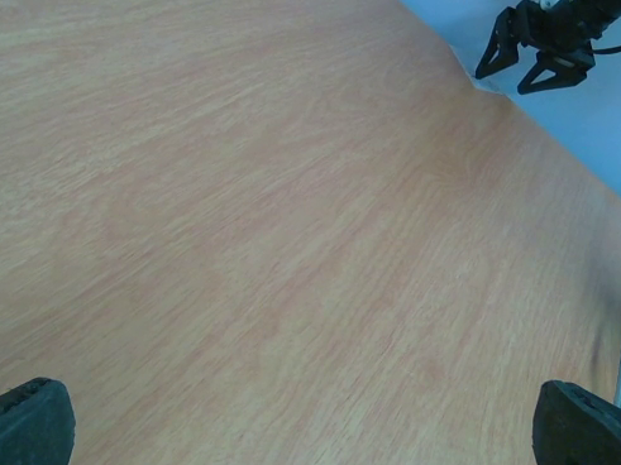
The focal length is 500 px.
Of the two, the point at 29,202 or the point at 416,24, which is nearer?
the point at 29,202

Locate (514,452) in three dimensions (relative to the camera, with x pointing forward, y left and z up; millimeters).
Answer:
(322, -132, -143)

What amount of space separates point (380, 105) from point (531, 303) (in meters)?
0.233

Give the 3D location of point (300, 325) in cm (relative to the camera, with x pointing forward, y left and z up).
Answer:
(30.1, 0.6, -5.7)

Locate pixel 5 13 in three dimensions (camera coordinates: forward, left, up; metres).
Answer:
(0.335, 0.211, 0.152)

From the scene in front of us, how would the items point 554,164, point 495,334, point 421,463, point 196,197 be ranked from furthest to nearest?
1. point 554,164
2. point 495,334
3. point 196,197
4. point 421,463

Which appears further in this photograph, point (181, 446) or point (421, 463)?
point (421, 463)

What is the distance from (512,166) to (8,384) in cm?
51.4

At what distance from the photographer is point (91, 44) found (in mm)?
356

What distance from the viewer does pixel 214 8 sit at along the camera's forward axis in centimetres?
45.8

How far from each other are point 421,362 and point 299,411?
0.101 metres

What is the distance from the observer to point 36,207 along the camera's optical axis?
0.265m

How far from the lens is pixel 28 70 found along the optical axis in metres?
0.316

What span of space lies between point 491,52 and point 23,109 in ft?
1.747

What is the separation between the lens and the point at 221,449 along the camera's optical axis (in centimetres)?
23.9

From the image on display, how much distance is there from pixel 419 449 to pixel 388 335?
0.072 metres

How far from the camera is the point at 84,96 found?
0.325 meters

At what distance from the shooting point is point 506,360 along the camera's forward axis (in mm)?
369

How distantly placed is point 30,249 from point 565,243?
48.3cm

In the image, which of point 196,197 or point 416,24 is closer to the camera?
point 196,197

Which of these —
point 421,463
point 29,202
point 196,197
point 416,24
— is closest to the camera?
point 29,202

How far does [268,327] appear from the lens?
291mm

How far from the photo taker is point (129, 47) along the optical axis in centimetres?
37.3
